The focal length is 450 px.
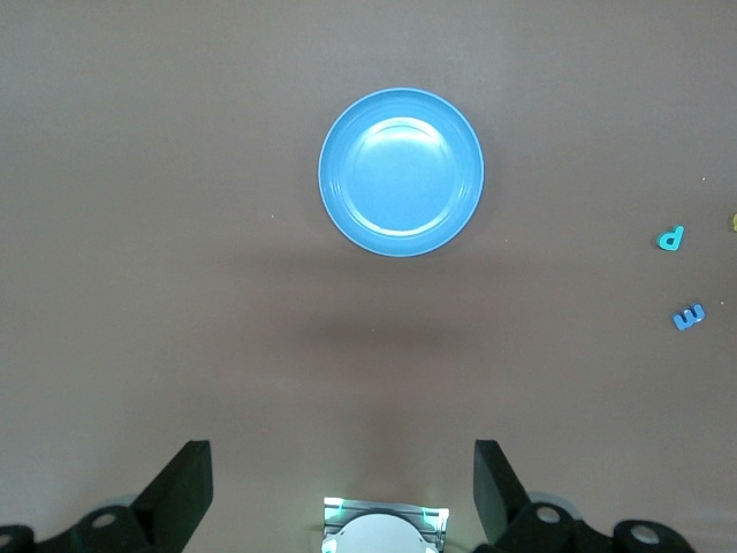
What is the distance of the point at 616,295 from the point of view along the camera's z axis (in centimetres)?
58.5

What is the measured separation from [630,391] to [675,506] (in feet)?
0.70

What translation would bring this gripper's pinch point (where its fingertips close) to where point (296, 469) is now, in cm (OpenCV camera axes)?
(-10.5, 22.4, 51.2)

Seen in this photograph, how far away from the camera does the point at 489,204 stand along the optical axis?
22.08 inches

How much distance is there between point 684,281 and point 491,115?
1.097 feet

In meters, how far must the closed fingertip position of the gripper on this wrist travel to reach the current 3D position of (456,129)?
0.45

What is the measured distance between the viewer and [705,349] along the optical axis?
23.62 inches

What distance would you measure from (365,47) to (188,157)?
0.26 meters

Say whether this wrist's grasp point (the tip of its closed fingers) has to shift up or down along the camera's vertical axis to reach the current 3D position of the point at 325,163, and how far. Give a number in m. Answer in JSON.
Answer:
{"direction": "up", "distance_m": 0.205}

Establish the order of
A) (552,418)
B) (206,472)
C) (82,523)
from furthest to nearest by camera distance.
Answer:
(552,418) → (206,472) → (82,523)

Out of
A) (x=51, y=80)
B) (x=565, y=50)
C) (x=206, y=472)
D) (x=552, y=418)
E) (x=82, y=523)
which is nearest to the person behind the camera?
(x=82, y=523)

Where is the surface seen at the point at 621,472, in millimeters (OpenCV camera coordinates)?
(370, 284, 656)

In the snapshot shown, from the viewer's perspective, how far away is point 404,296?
0.60 m

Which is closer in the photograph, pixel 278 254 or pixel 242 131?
pixel 242 131

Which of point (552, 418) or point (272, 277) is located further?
point (552, 418)

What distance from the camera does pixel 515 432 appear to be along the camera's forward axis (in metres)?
0.64

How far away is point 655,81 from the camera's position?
51.3 centimetres

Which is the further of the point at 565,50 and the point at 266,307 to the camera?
the point at 266,307

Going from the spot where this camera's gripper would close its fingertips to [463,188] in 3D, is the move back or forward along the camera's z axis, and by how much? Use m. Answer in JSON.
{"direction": "forward", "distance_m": 0.382}

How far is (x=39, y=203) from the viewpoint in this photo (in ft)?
1.92

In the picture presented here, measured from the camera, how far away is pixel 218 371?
0.64 metres

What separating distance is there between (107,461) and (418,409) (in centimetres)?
49.3

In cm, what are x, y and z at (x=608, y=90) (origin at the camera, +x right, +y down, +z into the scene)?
(27.7, -22.4, 51.8)

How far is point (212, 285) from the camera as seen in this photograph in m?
0.60

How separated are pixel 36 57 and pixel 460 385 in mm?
679

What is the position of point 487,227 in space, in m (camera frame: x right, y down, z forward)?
(0.147, -0.069, 0.569)

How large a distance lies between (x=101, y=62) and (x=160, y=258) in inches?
9.66
